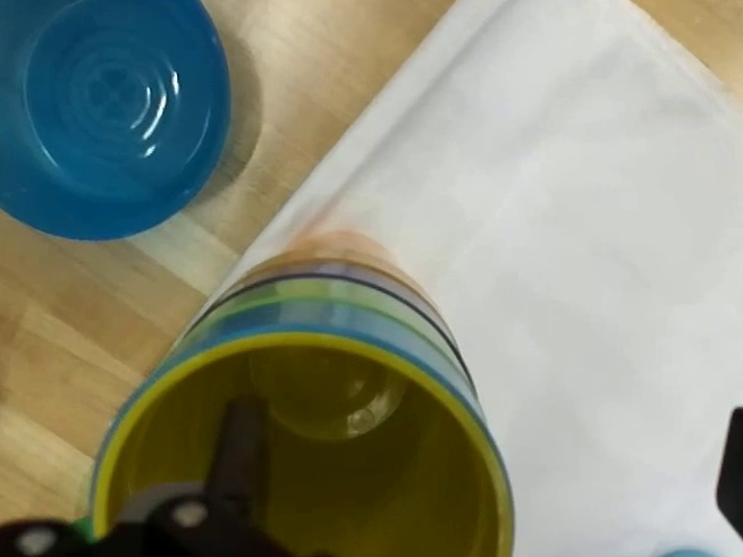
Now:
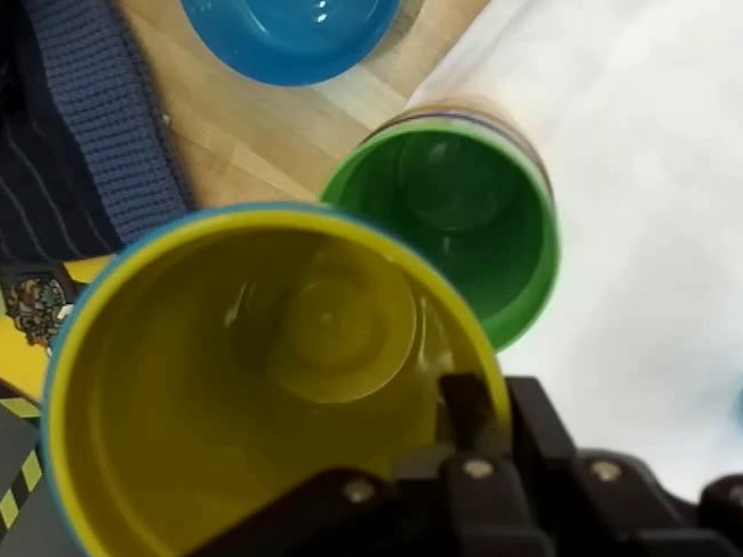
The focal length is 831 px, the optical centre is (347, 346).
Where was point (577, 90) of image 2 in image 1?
[436, 248]
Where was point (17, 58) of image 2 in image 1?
out of view
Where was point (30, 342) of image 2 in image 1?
out of view
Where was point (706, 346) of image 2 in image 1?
[593, 537]
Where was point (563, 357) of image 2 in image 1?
out of view
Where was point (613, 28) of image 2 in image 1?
[472, 181]
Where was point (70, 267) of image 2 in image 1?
out of view
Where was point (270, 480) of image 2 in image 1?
out of view
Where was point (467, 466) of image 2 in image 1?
on the gripper
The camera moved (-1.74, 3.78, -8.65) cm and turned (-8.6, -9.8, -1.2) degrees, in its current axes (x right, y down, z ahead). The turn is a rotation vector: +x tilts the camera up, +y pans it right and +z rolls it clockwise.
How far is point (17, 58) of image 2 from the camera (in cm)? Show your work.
Same point in image 1: out of view, so can't triangulate
Depth ≈ 47.9 cm
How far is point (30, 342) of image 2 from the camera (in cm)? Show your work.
Same point in image 1: out of view, so can't triangulate
Depth ≈ 59.2 cm
